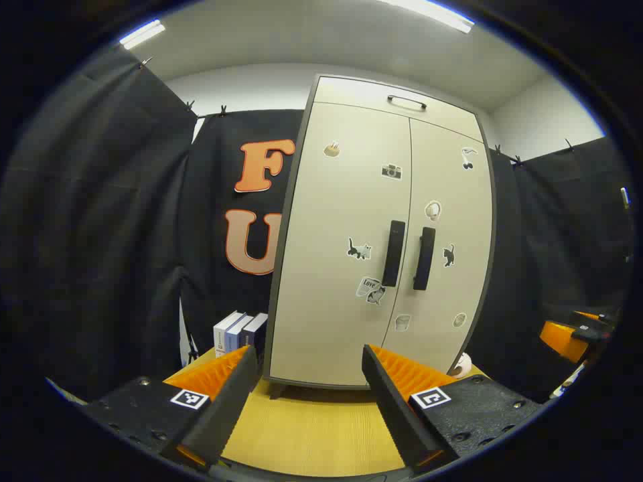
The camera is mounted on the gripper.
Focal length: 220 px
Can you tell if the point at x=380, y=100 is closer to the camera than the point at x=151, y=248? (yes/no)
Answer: yes
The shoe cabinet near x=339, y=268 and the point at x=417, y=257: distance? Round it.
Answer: about 18 cm
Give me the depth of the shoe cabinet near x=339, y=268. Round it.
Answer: about 44 cm
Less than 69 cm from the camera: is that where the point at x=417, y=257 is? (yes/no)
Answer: yes
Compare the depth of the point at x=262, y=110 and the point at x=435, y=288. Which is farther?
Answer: the point at x=262, y=110
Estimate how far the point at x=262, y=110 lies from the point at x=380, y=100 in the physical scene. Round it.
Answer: about 83 cm
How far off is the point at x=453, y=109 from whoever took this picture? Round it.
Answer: about 45 cm
